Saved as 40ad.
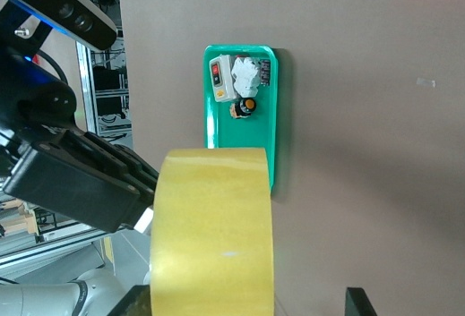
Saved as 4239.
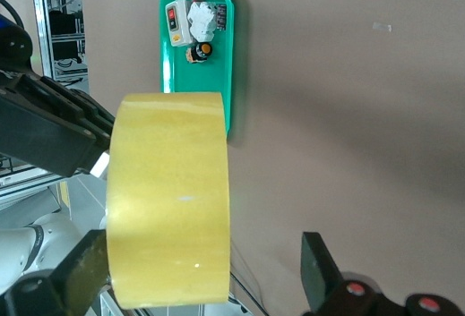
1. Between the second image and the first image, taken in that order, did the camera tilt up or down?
up
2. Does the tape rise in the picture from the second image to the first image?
no
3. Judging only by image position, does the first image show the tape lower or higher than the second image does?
lower
